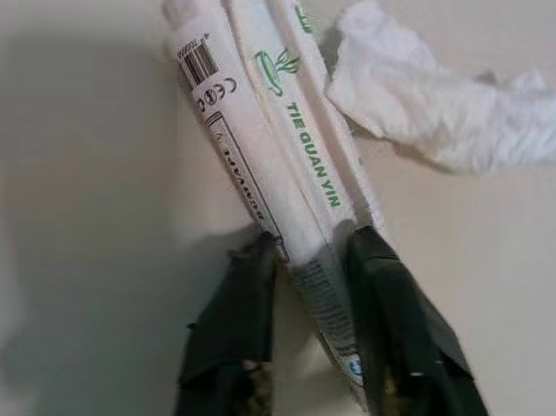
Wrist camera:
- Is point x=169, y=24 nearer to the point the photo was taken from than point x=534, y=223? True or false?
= True.
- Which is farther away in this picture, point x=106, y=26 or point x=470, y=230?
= point x=470, y=230
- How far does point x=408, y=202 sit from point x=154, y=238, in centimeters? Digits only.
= 6.6
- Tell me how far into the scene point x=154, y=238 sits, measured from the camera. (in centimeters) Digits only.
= 9.7
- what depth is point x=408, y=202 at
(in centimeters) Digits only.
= 10.6
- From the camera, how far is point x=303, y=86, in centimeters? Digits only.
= 9.9
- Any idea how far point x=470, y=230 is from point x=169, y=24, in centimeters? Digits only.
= 9.8
